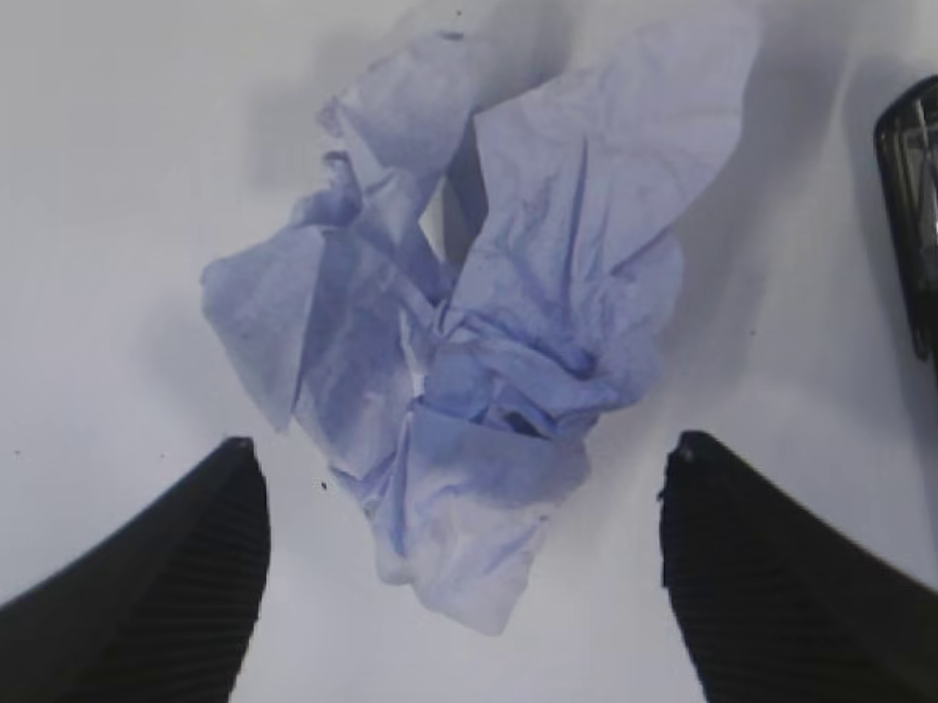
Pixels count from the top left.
Estimate how far the crumpled bluish waste paper at (481, 342) sits to the left or right of the gripper tips. Reply in plain English. Answer: Centering the tool tip on the crumpled bluish waste paper at (481, 342) calls for a sideways translation of 4 millimeters to the right.
if the hand moves 9 millimeters straight ahead, does it still fall short of the crumpled bluish waste paper at (481, 342)
Answer yes or no. Answer: Yes.
